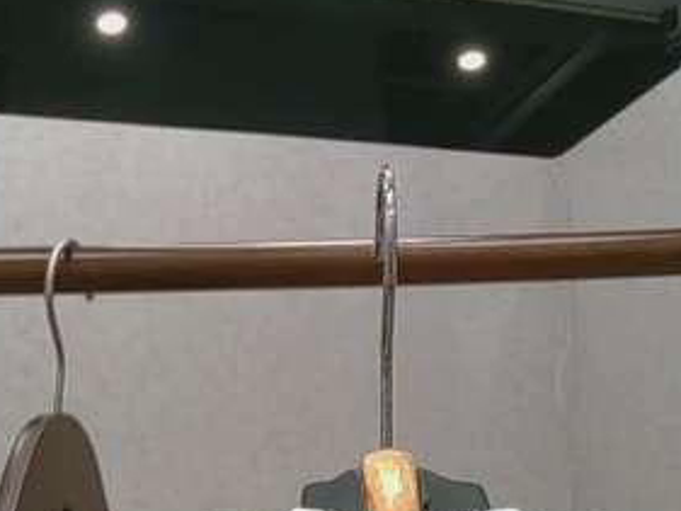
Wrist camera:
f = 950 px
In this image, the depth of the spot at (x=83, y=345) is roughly 7 feet.
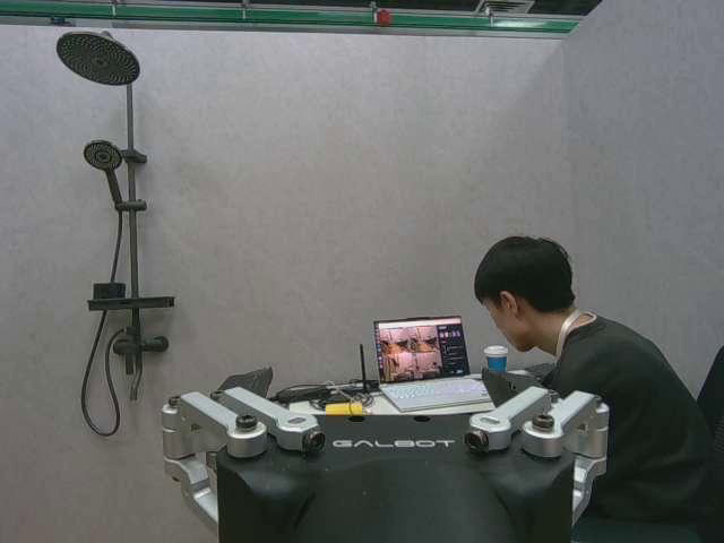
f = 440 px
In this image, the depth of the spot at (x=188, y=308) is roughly 6 feet.
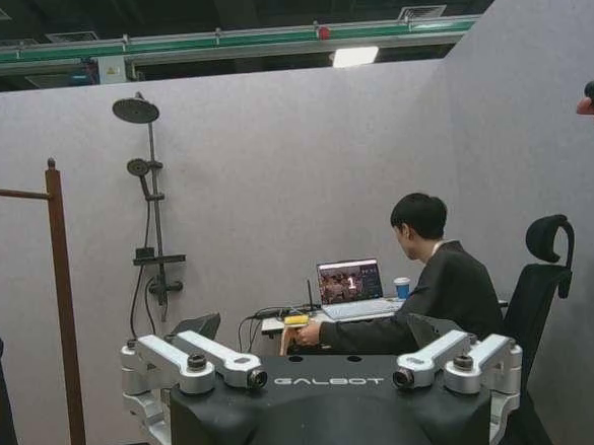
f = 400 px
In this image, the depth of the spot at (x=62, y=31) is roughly 14 feet.
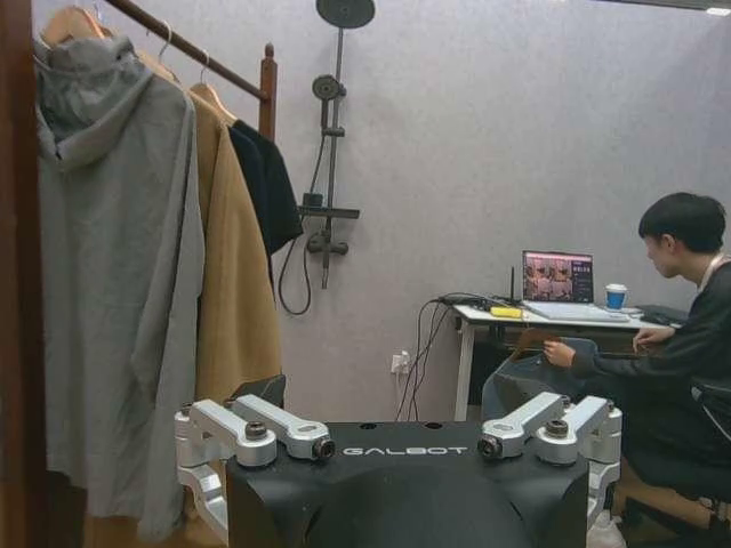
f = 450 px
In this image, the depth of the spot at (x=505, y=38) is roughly 7 feet.
